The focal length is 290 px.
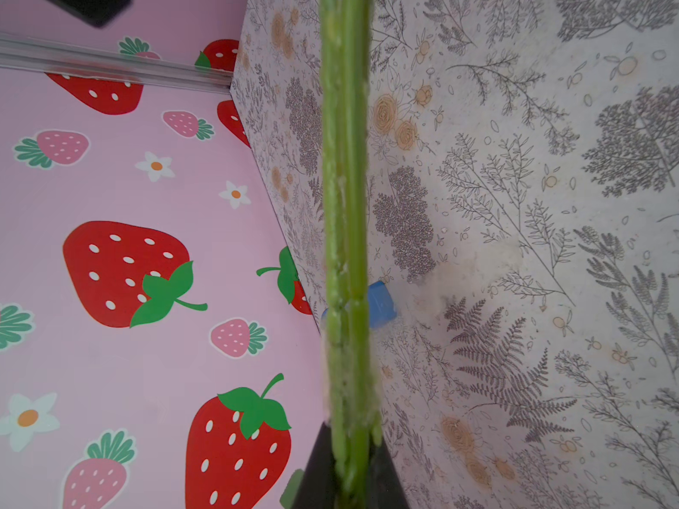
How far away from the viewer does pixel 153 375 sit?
43.5 cm

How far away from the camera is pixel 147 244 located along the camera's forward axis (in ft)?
1.682

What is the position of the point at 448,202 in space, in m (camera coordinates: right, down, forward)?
(0.112, -0.049, 0.292)

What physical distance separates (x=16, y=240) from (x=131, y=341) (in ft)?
0.688

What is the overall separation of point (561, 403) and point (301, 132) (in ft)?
1.534

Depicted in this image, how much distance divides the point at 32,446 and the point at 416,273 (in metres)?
0.500

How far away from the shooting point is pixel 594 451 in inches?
8.83

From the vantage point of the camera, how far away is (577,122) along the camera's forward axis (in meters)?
0.199

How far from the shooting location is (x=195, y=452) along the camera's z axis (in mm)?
413

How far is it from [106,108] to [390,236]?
592mm

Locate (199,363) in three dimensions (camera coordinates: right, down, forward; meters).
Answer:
(-0.220, 0.163, 0.465)

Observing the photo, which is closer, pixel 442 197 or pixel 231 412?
pixel 442 197

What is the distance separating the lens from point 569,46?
19.5 cm

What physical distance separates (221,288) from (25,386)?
259mm

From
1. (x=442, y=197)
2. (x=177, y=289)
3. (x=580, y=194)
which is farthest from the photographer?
(x=177, y=289)

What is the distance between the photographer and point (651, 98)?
16.9cm

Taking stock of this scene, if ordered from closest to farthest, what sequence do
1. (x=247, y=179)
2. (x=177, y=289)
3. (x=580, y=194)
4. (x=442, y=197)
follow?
(x=580, y=194)
(x=442, y=197)
(x=177, y=289)
(x=247, y=179)

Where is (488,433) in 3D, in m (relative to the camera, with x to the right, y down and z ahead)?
(0.165, 0.186, 0.305)

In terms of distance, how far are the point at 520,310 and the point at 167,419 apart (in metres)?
0.473

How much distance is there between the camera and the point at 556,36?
20.0 cm

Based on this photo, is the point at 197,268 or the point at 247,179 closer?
the point at 197,268

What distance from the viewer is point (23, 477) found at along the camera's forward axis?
0.343 metres

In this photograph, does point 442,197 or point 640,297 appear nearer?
point 640,297
